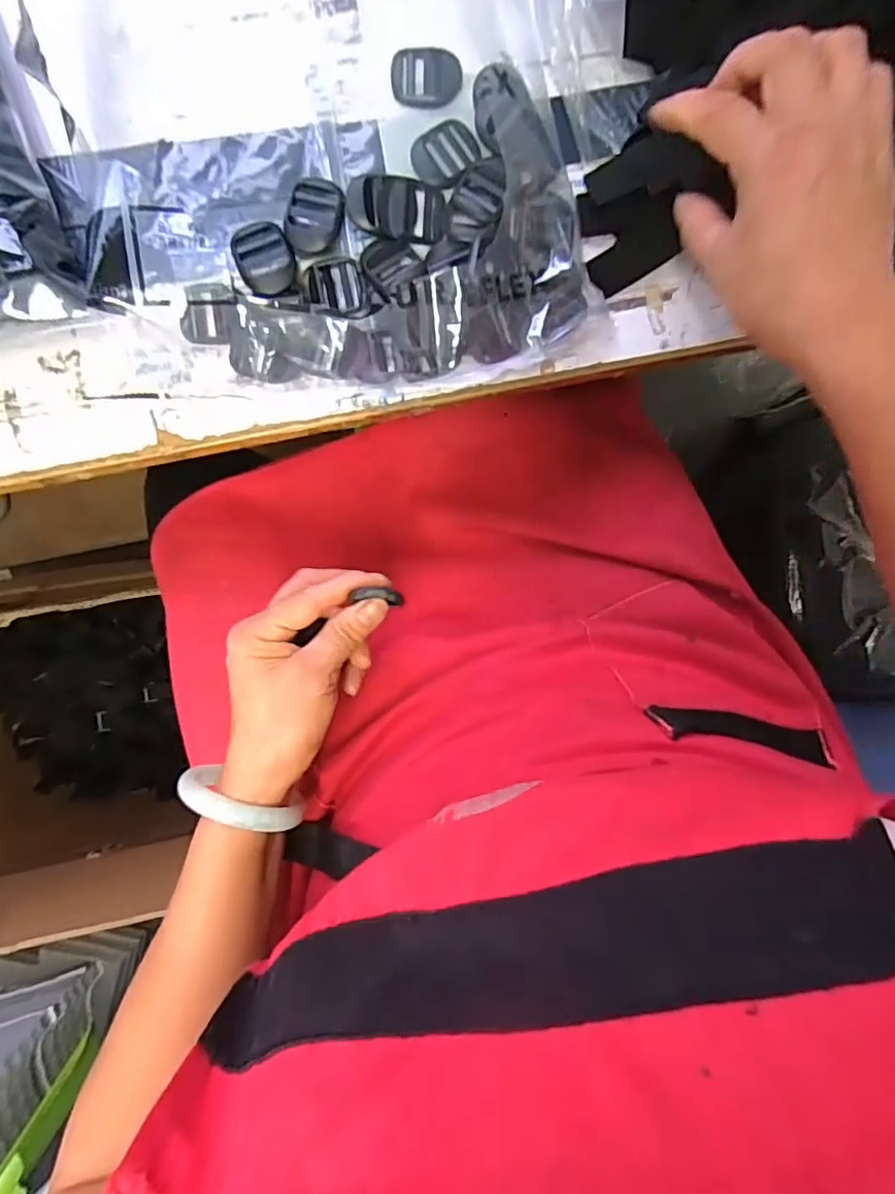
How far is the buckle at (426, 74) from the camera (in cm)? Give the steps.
Edge pixels: (390, 78), (463, 78)
Physical size ≈ 4.2 cm
Apparent size = 463 - 390 = 73 px
Focal length ≈ 580 px
Distance = focal length × physical size / apparent size = 580 × 4.2 / 73 = 33.4 cm
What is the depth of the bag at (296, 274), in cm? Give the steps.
Edge pixels: (89, 300), (571, 198)
Physical size ≈ 27.2 cm
Apparent size = √((571 - 89)² + (300 - 198)²) = 493 px
Distance = focal length × physical size / apparent size = 580 × 27.2 / 493 = 32.0 cm
